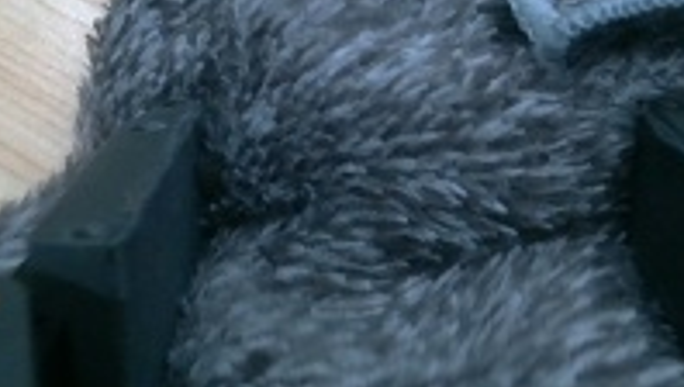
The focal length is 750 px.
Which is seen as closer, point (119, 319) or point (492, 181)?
point (119, 319)

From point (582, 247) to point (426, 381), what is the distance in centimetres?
2.6

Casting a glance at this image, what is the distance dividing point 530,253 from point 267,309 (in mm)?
31

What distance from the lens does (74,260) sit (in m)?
0.065

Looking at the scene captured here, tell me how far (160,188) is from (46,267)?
0.049 feet

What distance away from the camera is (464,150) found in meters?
0.090

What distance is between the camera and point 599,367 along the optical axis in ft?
0.258

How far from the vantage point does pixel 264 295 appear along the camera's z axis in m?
0.088

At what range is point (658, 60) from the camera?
9.3cm

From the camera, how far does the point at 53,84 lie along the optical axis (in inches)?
4.99

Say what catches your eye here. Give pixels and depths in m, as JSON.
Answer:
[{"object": "fluffy cloth", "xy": [405, 150], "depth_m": 0.090}]

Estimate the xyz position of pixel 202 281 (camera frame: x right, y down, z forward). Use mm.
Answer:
(-16, 10, 90)

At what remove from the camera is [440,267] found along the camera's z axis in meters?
0.090

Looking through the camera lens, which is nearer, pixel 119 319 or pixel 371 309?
pixel 119 319

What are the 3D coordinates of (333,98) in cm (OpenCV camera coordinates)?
(-0.1, -1.2, 9.1)

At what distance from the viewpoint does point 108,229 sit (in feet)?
0.219

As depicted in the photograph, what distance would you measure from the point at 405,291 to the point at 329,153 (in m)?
0.019

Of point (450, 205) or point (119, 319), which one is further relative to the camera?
point (450, 205)
